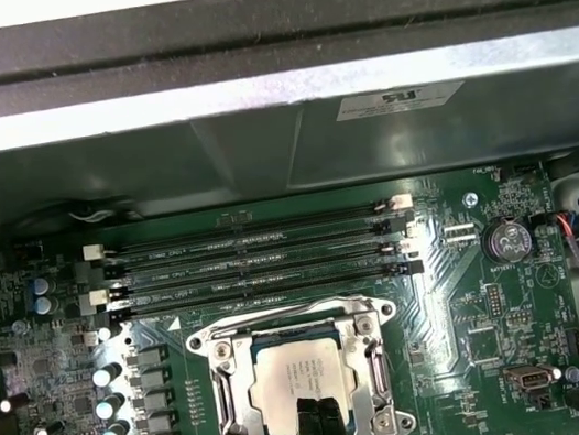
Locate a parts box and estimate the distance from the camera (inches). no parts box visible
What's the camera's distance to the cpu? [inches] 7.9
